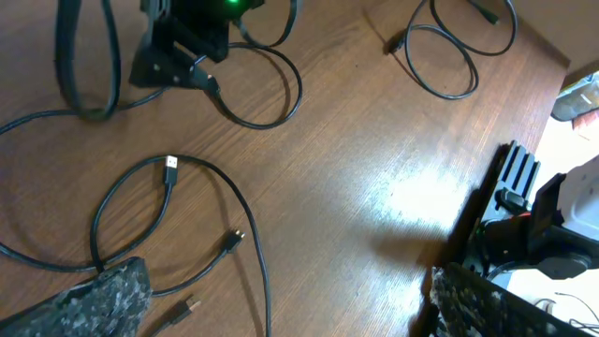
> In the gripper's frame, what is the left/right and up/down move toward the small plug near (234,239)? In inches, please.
Go 2.9 inches left and 5.8 inches down.
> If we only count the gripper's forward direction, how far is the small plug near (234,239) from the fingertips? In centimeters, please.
19.9 centimeters in the pointing direction.
